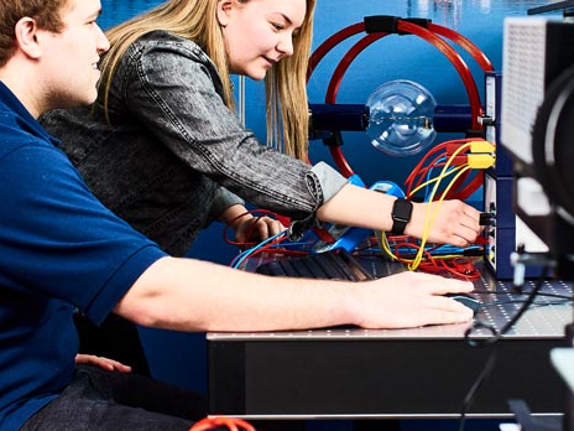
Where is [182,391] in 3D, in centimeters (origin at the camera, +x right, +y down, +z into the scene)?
(-19, 32, 227)

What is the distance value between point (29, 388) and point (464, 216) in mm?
873

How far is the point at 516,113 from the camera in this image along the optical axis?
1006 millimetres

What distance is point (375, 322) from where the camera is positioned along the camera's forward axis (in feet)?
5.64

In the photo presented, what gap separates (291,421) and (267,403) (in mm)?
262

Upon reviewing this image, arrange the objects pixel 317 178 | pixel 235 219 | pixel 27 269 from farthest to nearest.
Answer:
pixel 235 219 > pixel 317 178 > pixel 27 269

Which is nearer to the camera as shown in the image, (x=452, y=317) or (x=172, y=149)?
(x=452, y=317)

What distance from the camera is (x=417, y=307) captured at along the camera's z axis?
1735 millimetres

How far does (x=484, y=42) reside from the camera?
314 centimetres

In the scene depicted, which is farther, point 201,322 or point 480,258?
point 480,258

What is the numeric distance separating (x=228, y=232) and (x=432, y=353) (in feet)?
4.95

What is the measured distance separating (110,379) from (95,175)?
1.40 feet

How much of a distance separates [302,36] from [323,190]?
0.58 meters

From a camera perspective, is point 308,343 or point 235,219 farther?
point 235,219

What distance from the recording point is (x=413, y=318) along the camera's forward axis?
1.72m

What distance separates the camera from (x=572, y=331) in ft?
3.22

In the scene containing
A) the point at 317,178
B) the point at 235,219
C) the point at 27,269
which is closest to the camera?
the point at 27,269

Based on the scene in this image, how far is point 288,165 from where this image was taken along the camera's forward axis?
2174 mm

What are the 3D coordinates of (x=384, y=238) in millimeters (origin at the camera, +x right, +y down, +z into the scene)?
(183, 43, 2295)

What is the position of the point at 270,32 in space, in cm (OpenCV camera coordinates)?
(-3, -37, 248)

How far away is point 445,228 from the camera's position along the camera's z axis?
2.18 m

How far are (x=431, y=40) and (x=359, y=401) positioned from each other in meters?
1.02

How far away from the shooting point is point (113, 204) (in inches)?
94.3
